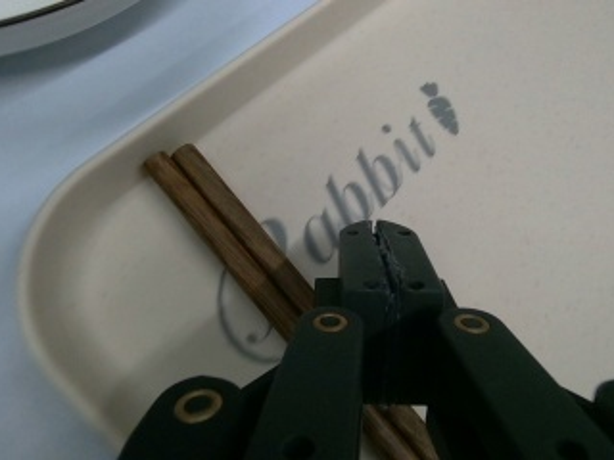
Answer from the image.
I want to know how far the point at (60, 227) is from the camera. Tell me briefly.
The distance from the camera to the point at (60, 227) is 103 millimetres.
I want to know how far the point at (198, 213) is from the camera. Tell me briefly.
The distance from the camera to the point at (198, 213) is 111 millimetres.
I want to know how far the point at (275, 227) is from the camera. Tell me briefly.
The distance from the camera to the point at (275, 227) is 115 millimetres.
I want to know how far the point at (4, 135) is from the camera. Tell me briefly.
The distance from the camera to the point at (4, 135) is 117 millimetres.
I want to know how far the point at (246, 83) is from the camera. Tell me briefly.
The distance from the camera to the point at (246, 83) is 123 millimetres.
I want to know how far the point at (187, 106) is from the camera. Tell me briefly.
The distance from the camera to the point at (187, 106) is 114 millimetres.
